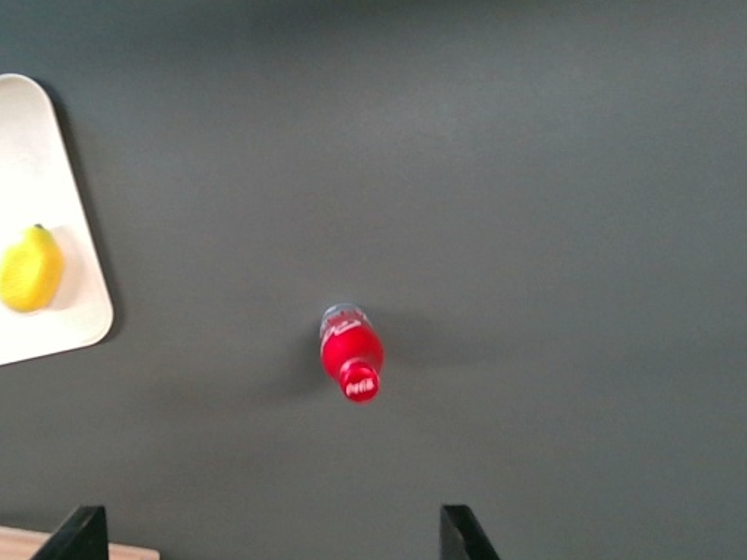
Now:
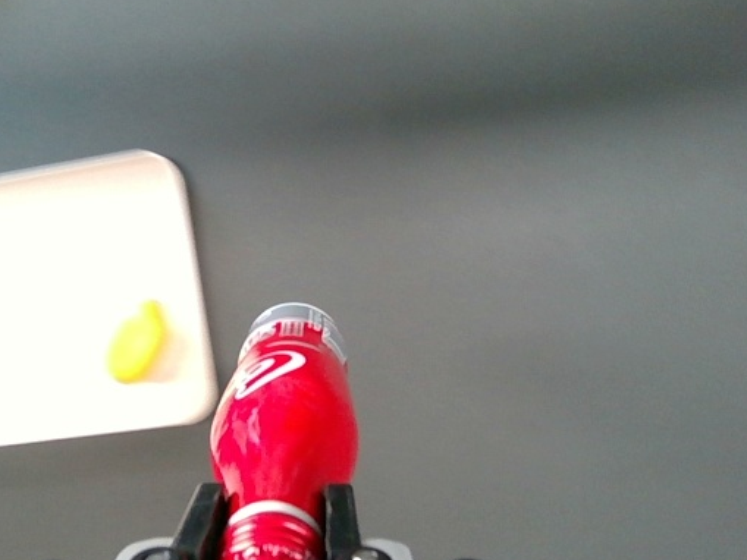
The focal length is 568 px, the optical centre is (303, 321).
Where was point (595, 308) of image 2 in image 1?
[467, 199]
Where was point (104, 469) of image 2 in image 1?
[18, 397]
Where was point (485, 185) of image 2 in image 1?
[354, 85]
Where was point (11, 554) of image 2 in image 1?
out of view
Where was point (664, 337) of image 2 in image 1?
[531, 222]
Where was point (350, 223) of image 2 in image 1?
[226, 133]
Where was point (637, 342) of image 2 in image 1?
[507, 228]
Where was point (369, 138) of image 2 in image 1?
[236, 44]
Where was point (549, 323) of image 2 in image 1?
[425, 216]
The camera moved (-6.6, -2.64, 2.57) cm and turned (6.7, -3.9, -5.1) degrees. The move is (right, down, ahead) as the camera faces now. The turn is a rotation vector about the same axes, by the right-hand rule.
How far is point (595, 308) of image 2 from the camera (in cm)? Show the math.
In image 1: (467, 199)
Lens distortion: small
Without the rotation = (467, 199) rotated by (-6.7, 3.9, 5.1) degrees = (514, 282)
Disparity in x = 514 - 595 = -81 px
Pixels from centre = 514 - 303 = 211 px
Depth = (focal length * move right - pixels from centre * move ahead) / disparity = (568 * (-6.6) - 211 * 2.57) / (-81) = (-3748.8 - 542.27) / (-81) = -4291.07 / (-81) = 53.0 cm
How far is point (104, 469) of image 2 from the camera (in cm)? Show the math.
In image 1: (18, 397)
Lens distortion: small
Without the rotation = (18, 397) rotated by (-6.7, 3.9, 5.1) degrees = (51, 438)
Disparity in x = 51 - 104 = -53 px
Pixels from centre = 51 - 303 = -252 px
Depth = (focal length * move right - pixels from centre * move ahead) / disparity = (568 * (-6.6) - (-252) * 2.57) / (-53) = (-3748.8 - (-647.64)) / (-53) = -3101.16 / (-53) = 58.5 cm
